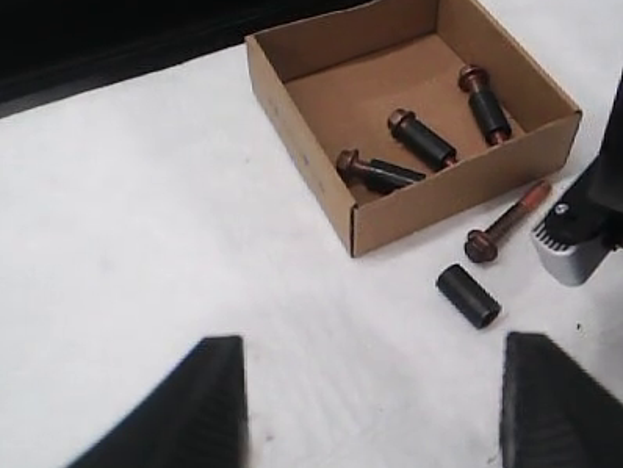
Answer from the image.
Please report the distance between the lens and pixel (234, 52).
About 21.4 inches

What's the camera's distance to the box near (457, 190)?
About 17.0 inches

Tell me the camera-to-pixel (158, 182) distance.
About 18.8 inches

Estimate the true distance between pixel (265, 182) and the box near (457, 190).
About 4.7 inches

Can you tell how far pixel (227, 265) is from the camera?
About 17.4 inches

